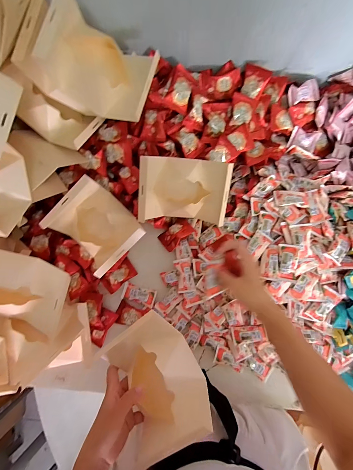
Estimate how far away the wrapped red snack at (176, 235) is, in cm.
54.1
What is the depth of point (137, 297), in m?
0.523
